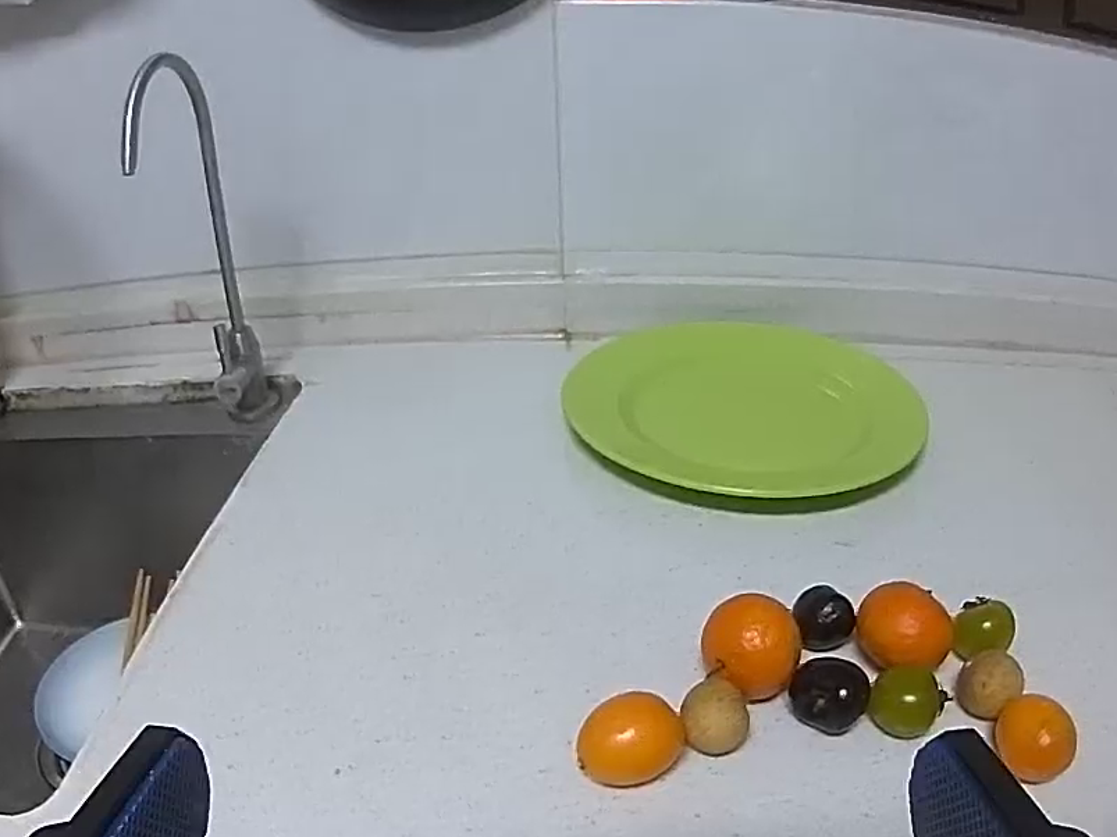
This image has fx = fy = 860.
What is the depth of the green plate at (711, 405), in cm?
50.8
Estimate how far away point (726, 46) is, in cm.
51.2
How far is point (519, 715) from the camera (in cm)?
32.0
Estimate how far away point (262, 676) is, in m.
0.34
